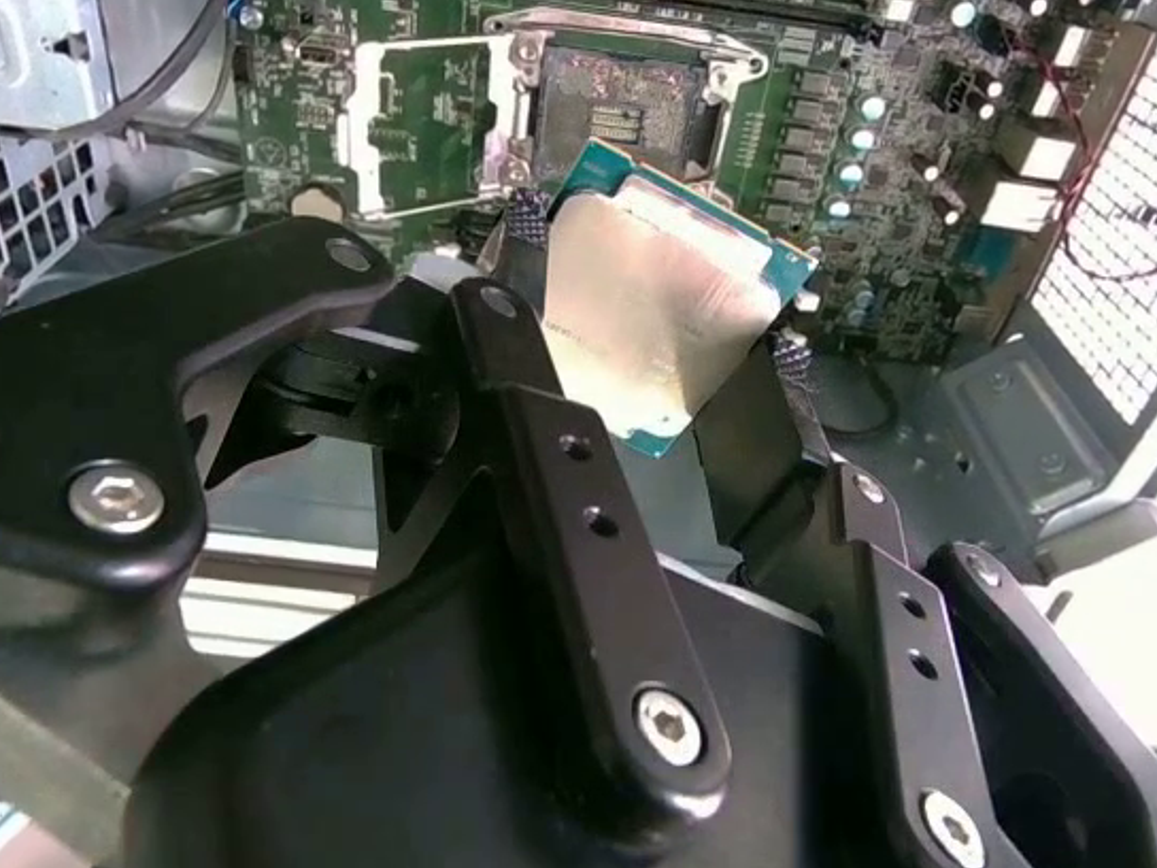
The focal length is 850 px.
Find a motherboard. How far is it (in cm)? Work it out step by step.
Position in the image: (805, 39)
Edge pixels: (241, 113), (1053, 113)
Size in pixels = 1053 - 241 = 812 px
Actual size ≈ 29.8 cm
Distance from the camera = focal length * actual size / size in pixels = 850 * 29.8 / 812 = 31.2 cm
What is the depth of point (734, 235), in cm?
14.1
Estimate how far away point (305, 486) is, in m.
0.263
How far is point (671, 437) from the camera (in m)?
0.165
